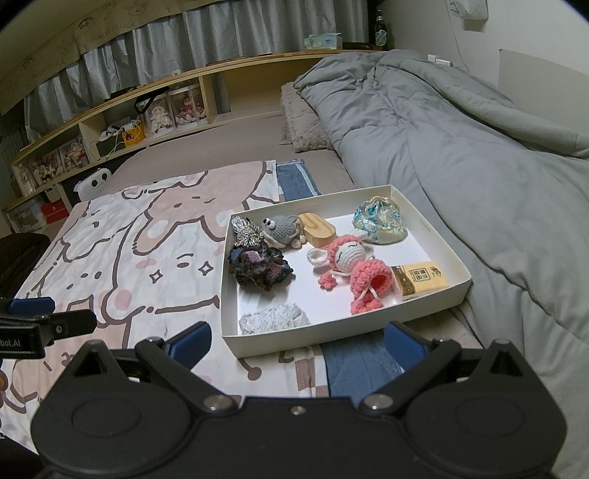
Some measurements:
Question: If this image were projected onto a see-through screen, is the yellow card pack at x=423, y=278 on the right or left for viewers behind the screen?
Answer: Left.

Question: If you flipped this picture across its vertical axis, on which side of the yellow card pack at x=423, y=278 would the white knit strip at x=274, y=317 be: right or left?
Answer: Right.

